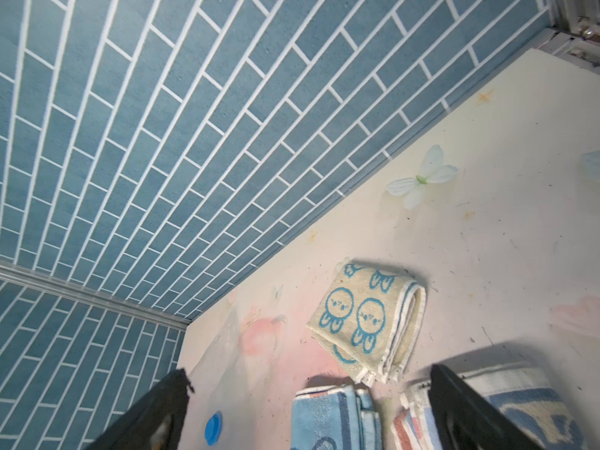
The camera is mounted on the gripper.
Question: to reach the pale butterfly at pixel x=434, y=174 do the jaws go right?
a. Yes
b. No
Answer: a

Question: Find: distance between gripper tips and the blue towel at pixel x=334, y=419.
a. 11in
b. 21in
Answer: a

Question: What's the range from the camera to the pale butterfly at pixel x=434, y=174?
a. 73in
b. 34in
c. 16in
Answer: c

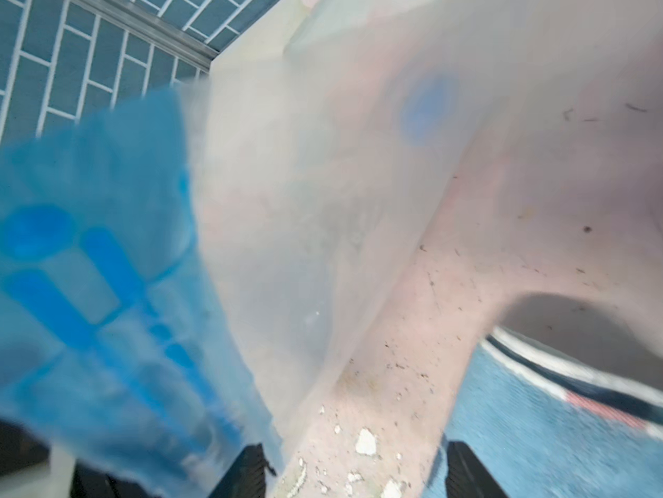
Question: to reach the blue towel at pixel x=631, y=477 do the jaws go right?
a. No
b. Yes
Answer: b

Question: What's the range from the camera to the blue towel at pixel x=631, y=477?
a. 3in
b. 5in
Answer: b

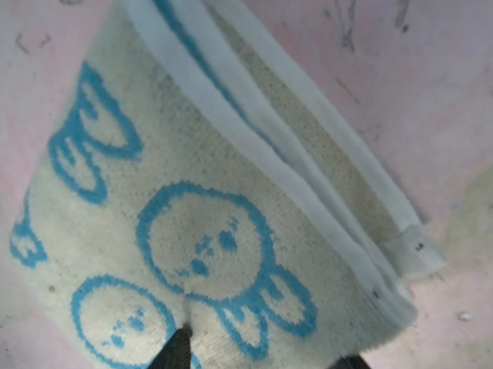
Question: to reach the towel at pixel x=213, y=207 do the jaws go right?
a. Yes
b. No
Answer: b

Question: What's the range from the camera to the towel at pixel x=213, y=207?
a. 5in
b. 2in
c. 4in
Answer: c

